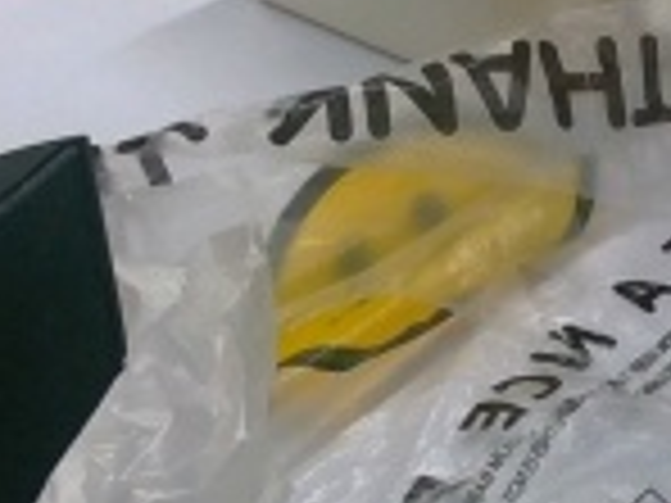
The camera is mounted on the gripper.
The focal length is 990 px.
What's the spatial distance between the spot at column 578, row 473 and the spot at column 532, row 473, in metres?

about 0.010 metres

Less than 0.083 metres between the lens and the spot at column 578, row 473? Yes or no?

no

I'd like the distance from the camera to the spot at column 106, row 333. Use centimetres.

about 9.6 centimetres

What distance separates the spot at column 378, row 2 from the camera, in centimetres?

about 35.0 centimetres

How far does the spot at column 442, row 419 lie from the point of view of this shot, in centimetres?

about 22.9 centimetres

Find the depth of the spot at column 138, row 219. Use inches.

about 8.7 inches

